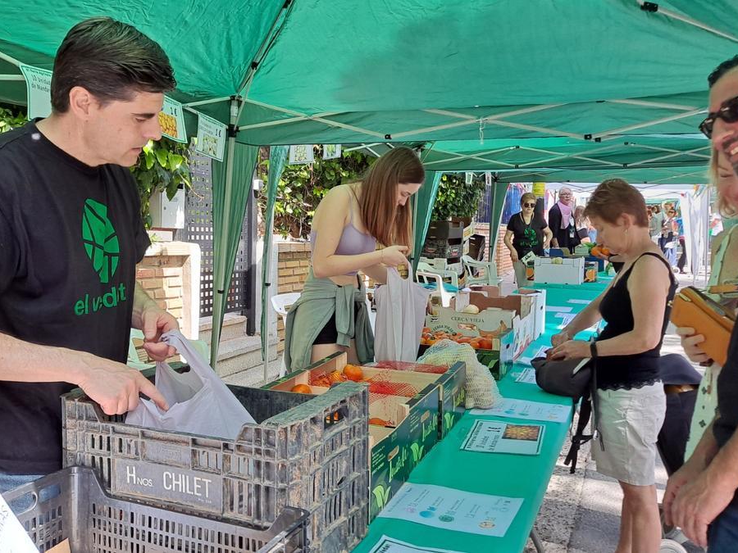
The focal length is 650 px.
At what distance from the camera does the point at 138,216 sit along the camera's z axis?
59.5 inches

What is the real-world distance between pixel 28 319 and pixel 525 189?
57.7 ft

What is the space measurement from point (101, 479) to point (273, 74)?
285cm

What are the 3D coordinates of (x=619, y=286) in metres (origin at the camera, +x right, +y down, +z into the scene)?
(1.03, 0.04, 2.73)

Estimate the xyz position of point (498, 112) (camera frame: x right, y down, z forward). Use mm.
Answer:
(822, -1049, 4190)

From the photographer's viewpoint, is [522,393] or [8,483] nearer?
[8,483]

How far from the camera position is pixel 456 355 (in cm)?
254

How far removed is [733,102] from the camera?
4.59 ft

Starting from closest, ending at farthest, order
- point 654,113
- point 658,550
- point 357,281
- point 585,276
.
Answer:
point 658,550 → point 357,281 → point 654,113 → point 585,276

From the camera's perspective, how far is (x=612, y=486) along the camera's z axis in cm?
408

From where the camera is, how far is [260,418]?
1.33 meters

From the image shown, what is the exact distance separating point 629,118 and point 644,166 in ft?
13.2

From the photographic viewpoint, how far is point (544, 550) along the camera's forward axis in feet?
10.5

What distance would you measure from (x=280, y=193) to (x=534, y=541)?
5.42m

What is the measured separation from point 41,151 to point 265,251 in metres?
4.20

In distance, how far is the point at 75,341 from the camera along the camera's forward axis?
48.2 inches

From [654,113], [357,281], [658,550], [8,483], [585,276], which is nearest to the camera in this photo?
[8,483]

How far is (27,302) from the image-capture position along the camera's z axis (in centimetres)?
117

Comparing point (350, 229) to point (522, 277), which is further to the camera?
point (522, 277)

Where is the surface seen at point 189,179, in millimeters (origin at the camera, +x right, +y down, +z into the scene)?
(-1608, -876, 5719)

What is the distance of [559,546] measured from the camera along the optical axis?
3245 mm

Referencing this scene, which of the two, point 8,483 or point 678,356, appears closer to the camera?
point 8,483

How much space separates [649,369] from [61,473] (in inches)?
89.2
